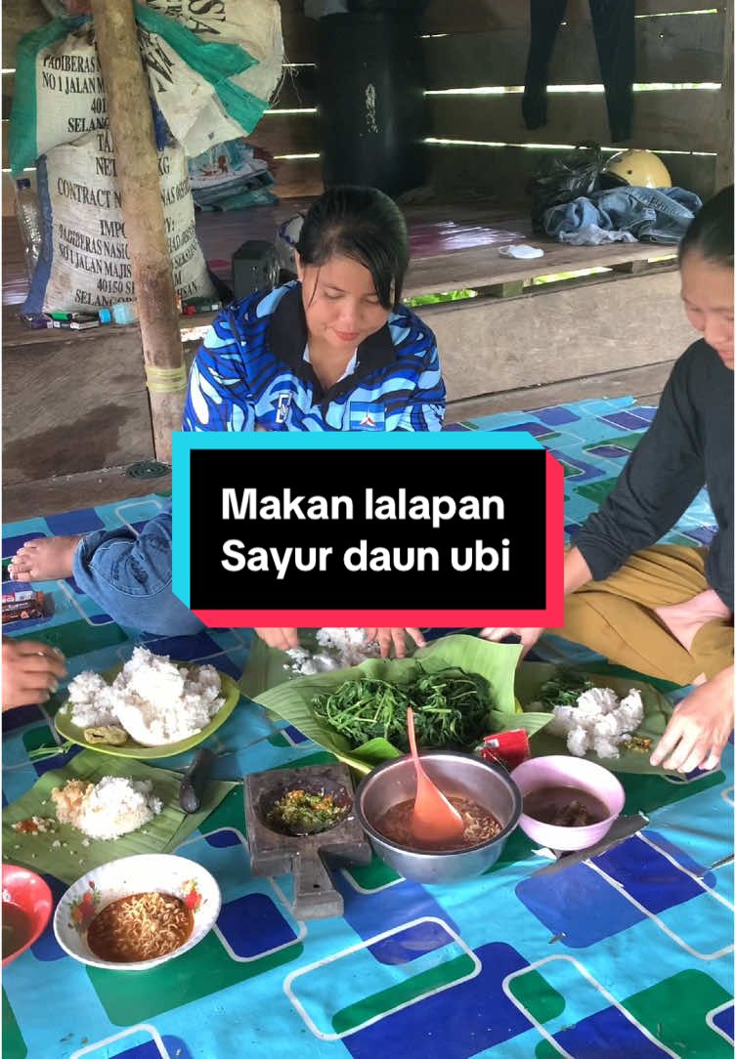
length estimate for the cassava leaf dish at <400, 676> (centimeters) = 42
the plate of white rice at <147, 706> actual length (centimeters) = 27
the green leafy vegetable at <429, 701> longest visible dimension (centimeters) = 24
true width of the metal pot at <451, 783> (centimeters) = 20
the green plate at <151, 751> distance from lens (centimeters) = 194
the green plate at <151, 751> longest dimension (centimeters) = 24
